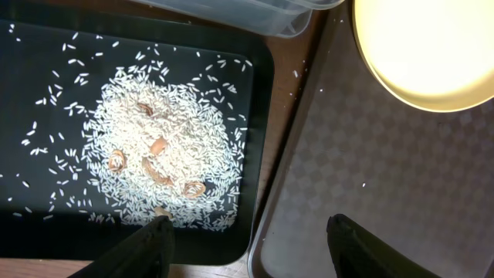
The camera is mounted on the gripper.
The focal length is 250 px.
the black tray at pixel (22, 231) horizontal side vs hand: Left
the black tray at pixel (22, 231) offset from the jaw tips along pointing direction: 9 cm
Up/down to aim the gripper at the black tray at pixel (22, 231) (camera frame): Down
